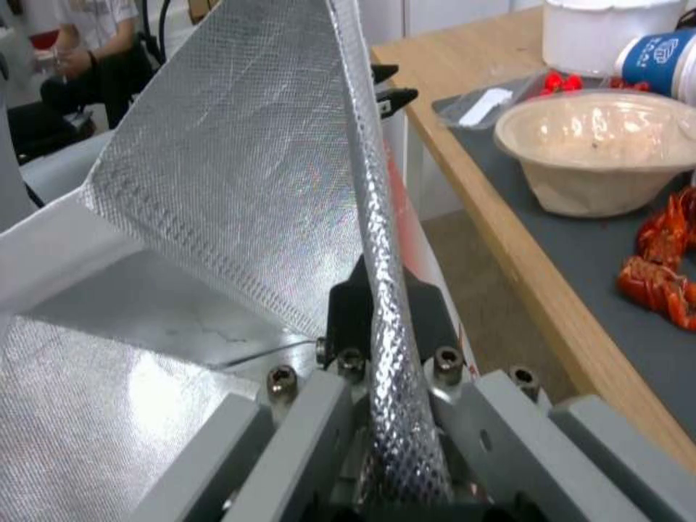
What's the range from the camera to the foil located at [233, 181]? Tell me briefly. The distance between the lens and the foil located at [233, 181] is 19.4 cm.
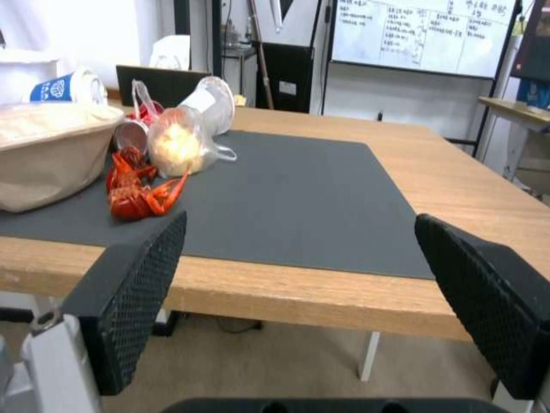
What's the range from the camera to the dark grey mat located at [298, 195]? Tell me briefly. The distance between the lens and the dark grey mat located at [298, 195] is 36.5 cm.
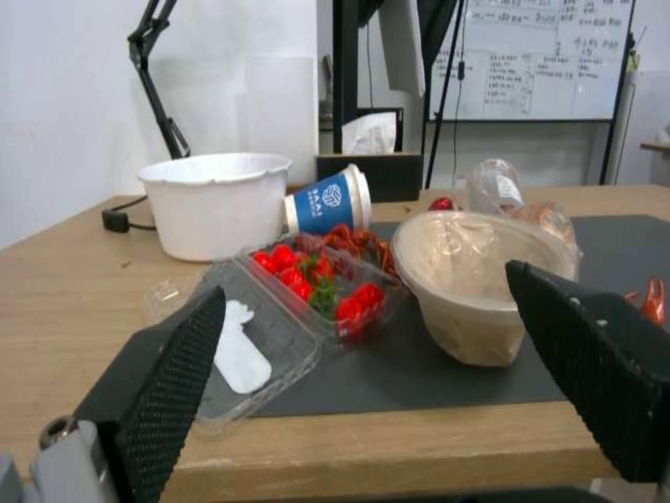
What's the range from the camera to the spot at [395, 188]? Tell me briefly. The distance between the lens and the spot at [395, 188] is 71.4 cm.
